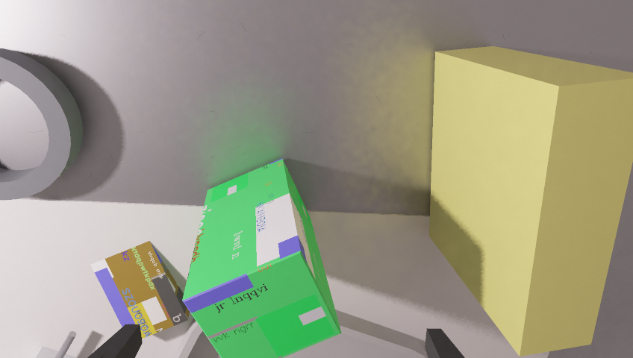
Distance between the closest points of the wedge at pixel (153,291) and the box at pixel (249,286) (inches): 2.5
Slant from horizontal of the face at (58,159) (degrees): 0
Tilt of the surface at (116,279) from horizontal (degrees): 15
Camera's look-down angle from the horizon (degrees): 66
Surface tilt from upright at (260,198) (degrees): 0
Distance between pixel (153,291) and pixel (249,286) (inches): 7.2
